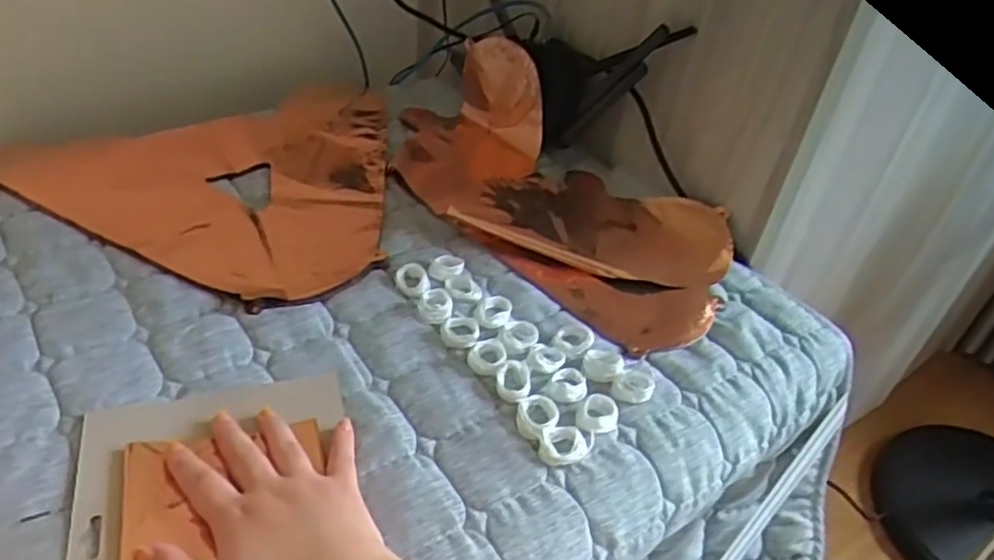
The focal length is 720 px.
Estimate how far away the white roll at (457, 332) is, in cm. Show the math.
Edges: (439, 332), (480, 332)
Real size ≈ 3.2 cm
Apparent size = 480 - 439 = 41 px
Depth = focal length × real size / apparent size = 720 × 3.2 / 41 = 56.2 cm
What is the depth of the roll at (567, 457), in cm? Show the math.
Edges: (538, 447), (590, 447)
Real size ≈ 3.6 cm
Apparent size = 590 - 538 = 52 px
Depth = focal length × real size / apparent size = 720 × 3.6 / 52 = 49.8 cm
